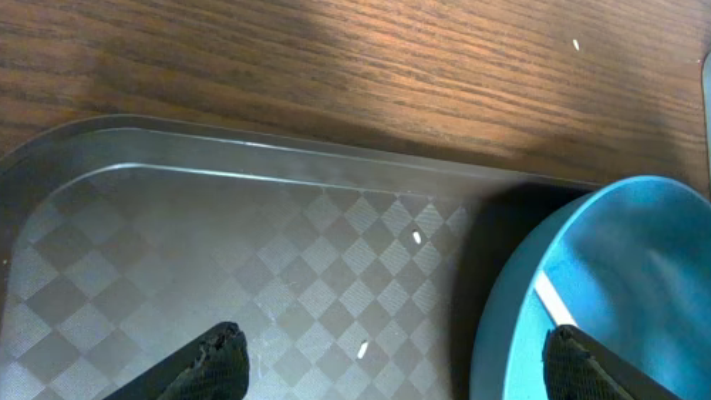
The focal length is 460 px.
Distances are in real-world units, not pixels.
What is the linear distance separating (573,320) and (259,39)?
0.721 ft

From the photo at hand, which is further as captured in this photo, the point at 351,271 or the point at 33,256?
the point at 351,271

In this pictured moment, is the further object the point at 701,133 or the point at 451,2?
the point at 701,133

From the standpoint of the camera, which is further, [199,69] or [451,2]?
[451,2]

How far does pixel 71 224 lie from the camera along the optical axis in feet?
0.536

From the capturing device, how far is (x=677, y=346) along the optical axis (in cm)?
26.8

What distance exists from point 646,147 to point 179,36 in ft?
0.945

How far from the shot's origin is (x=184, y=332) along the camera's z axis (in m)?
0.175

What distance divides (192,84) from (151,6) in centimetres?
3.2

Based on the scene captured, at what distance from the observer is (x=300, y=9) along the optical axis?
20.1 cm

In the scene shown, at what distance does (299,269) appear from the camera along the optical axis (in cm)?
19.4

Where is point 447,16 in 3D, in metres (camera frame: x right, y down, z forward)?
(0.048, -0.095, 0.232)

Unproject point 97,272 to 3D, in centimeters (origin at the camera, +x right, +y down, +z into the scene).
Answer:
(-8.8, 2.5, 16.5)

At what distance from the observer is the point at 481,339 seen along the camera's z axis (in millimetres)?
200

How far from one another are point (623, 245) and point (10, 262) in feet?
0.940

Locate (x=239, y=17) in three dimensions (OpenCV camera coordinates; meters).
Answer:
(-0.047, -0.074, 0.190)

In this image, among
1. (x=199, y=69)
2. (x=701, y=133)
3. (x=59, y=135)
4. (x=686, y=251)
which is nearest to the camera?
(x=59, y=135)

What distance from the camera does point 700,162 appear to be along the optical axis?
1.047 feet

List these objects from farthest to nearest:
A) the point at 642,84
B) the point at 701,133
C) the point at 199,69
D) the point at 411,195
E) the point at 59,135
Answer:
1. the point at 701,133
2. the point at 642,84
3. the point at 411,195
4. the point at 199,69
5. the point at 59,135

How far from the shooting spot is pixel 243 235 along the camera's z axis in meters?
0.185

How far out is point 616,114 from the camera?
283mm

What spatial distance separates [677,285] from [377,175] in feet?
0.672

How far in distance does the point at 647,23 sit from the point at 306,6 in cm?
25.1
